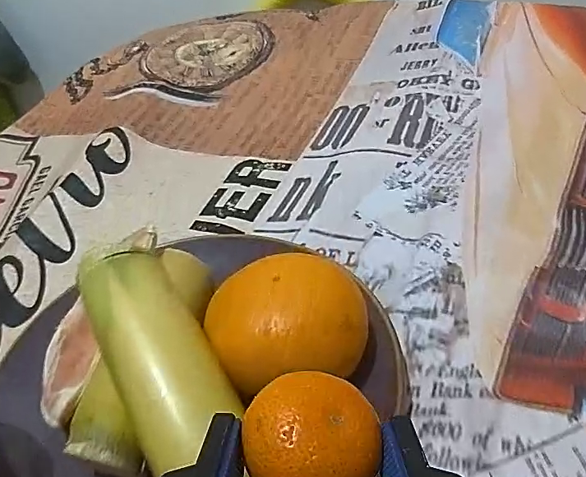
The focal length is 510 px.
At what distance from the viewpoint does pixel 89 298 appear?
0.565ft

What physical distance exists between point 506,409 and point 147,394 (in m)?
0.130

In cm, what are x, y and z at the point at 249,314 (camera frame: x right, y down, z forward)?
(-1.6, 2.7, 17.9)

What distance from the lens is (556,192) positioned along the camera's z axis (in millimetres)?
256

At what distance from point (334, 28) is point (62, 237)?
1.071 feet

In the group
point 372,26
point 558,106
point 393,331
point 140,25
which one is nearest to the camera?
point 393,331

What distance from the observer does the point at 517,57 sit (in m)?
0.354

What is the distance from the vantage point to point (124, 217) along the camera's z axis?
0.332m

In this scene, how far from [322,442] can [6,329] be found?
0.243m

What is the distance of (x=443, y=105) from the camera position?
1.106 ft

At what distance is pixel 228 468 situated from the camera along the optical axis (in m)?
0.090

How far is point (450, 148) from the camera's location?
1.000ft

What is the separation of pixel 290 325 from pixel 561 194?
0.179m

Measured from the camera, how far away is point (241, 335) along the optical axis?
0.176 metres

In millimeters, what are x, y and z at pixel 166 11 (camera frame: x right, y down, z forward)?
(-331, -608, 1226)

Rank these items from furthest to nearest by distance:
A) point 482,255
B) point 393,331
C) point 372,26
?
point 372,26 > point 482,255 > point 393,331

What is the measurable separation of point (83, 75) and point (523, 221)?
44.7 cm

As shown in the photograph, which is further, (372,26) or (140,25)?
(140,25)

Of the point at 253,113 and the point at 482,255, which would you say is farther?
the point at 253,113

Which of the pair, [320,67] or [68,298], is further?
[320,67]

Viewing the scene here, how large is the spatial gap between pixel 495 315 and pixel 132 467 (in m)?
0.160

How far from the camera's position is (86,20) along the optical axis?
1265 mm

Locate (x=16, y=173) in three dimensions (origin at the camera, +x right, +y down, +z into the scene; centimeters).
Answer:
(-24.9, -6.5, 41.1)
